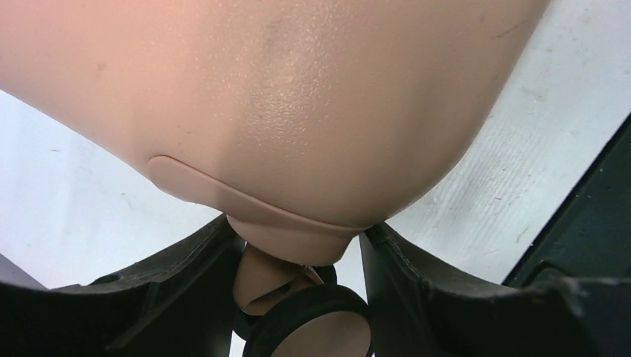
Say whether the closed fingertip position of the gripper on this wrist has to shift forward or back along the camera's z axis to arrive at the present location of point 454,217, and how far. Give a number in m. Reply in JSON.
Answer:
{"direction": "forward", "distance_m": 0.134}

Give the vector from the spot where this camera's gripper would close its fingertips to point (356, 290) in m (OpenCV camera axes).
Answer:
(0.048, 0.090, 0.170)

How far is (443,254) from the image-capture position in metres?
0.291

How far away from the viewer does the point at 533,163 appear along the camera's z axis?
261 mm

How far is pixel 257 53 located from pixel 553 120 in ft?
0.878

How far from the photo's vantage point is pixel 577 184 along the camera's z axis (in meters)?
0.255

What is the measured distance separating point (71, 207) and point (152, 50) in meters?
0.420

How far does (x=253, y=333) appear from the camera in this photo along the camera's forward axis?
11.5 cm

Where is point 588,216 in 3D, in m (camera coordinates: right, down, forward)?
(0.220, 0.027, 0.254)

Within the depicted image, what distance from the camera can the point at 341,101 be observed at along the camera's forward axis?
0.084 metres

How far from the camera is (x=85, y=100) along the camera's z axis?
3.94 inches

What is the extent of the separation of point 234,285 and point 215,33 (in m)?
0.088

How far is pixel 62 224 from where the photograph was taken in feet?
1.359

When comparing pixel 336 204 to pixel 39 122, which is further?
pixel 39 122

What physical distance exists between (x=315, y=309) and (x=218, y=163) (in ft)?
0.203

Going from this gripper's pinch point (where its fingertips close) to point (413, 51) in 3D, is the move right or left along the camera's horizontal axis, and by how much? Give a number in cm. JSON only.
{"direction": "right", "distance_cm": 3.0}

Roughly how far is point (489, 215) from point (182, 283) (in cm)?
26.9

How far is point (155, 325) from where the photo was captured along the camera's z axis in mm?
65

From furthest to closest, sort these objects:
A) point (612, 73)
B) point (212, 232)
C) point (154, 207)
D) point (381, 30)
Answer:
point (154, 207) → point (612, 73) → point (212, 232) → point (381, 30)

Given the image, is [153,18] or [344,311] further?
[344,311]

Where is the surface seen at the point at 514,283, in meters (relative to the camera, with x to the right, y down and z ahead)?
(0.175, 0.088, 0.278)

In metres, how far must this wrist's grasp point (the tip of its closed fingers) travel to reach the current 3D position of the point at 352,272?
0.187

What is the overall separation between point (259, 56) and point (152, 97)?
0.113ft

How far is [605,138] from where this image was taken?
0.806ft

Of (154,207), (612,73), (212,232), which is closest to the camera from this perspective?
(212,232)

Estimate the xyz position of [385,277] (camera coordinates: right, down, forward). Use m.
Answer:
(0.021, 0.028, 0.095)

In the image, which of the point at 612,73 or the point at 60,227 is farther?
the point at 60,227
